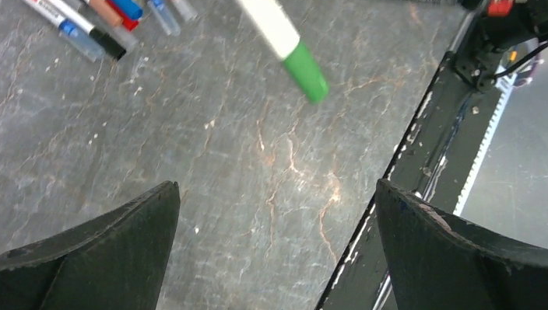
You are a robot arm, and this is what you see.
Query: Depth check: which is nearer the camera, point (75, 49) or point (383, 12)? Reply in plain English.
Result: Should be point (75, 49).
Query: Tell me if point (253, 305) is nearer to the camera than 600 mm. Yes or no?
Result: yes
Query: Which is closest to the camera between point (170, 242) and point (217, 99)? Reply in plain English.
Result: Point (170, 242) sits closer.
